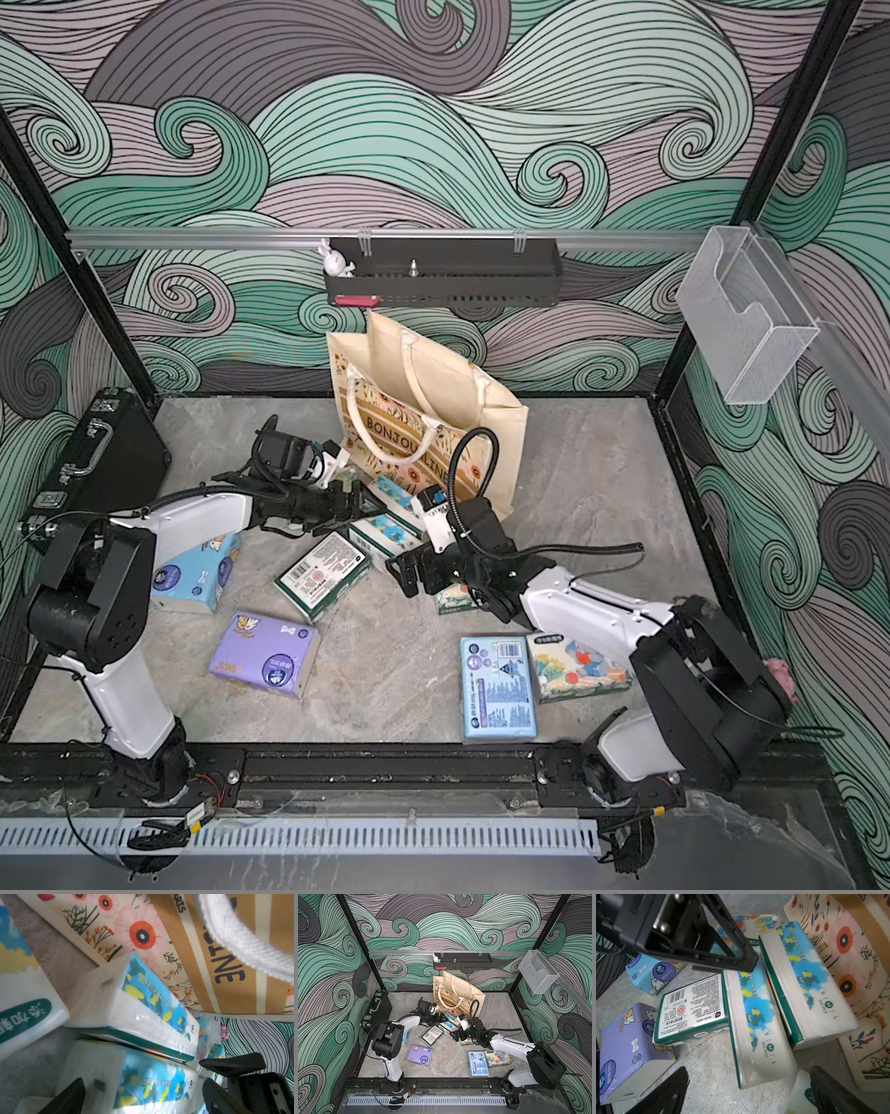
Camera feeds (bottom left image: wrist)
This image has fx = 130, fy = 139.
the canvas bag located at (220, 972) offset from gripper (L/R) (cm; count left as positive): -9
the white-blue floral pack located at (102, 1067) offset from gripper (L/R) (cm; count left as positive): 3
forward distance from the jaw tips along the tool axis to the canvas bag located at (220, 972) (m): 0.09
